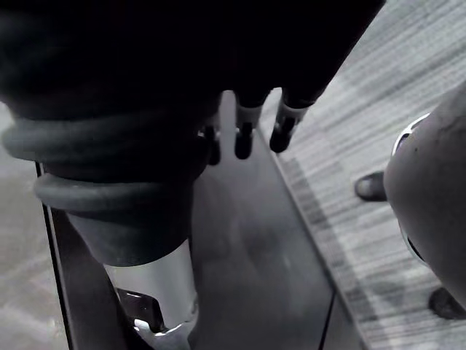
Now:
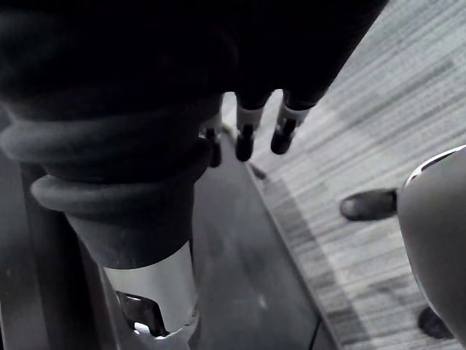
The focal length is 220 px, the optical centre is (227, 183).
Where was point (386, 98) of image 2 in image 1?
[409, 74]
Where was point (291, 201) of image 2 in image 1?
[304, 181]
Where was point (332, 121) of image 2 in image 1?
[351, 97]
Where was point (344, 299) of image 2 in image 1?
[353, 279]
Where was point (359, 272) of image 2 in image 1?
[370, 252]
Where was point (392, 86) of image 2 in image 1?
[416, 62]
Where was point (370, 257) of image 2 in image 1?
[383, 238]
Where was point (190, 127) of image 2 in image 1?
on the gripper
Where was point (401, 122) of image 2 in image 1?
[424, 100]
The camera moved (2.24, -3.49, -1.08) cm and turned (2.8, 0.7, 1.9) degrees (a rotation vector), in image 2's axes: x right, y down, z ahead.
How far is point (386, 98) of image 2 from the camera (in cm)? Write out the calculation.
In image 1: (409, 74)
Lens distortion: small
Without the rotation = (409, 74) rotated by (-2.8, -0.7, -1.9) degrees = (397, 82)
Shift in y = 82 - 98 = -16 px
Pixels from centre = 82 - 183 = -101 px
Depth = (focal length · move down - pixels from centre · move ahead) / shift = (220 · (-3.49) - (-101) · (-1.08)) / (-16) = (-767.8 - 109.08) / (-16) = -876.88 / (-16) = 54.8 cm
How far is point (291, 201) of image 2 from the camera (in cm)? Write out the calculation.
In image 1: (304, 181)
Lens distortion: small
Without the rotation = (304, 181) rotated by (-2.8, -0.7, -1.9) degrees = (301, 189)
Shift in y = 189 - 201 = -12 px
Pixels from centre = 189 - 183 = 6 px
Depth = (focal length · move down - pixels from centre · move ahead) / shift = (220 · (-3.49) - 6 · (-1.08)) / (-12) = (-767.8 - (-6.48)) / (-12) = -761.32 / (-12) = 63.4 cm
